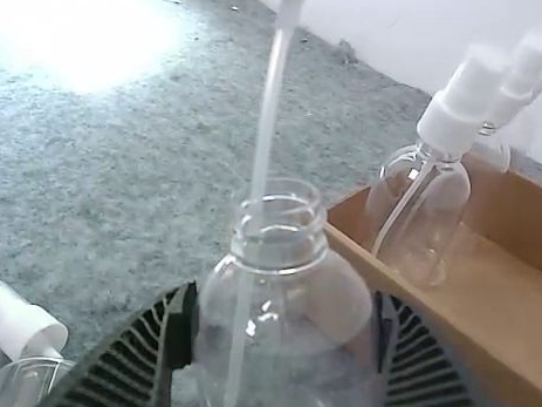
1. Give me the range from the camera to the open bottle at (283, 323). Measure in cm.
12.4 centimetres.
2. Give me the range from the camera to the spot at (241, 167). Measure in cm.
39.3 centimetres.
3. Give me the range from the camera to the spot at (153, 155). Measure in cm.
38.2 centimetres.
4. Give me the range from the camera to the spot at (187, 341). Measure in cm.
12.8 centimetres.
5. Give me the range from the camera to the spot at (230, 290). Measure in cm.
12.7 centimetres.
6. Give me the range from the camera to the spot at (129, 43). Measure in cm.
53.2 centimetres.
